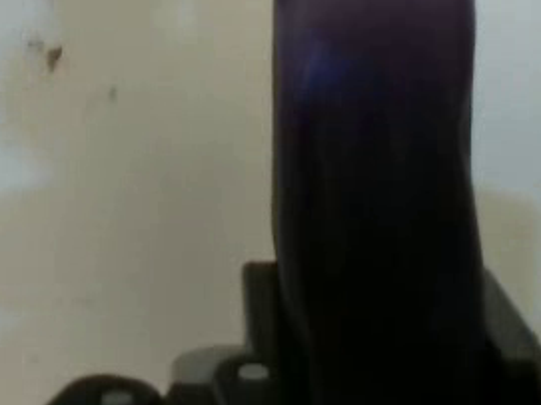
At what distance from the camera does the point at <138, 36> appear? Answer in a sentence.
=> Its depth is about 31.7 cm.
Given the point at <410, 116> and the point at <166, 2>, return the one farther from the camera. Answer in a sentence.
=> The point at <166, 2> sits farther back.
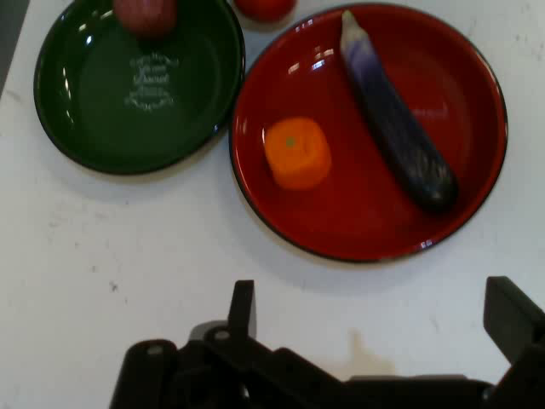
At what distance from the camera does the point at <347, 112> appear? Answer in a sentence.
=> Its depth is about 51.3 cm.
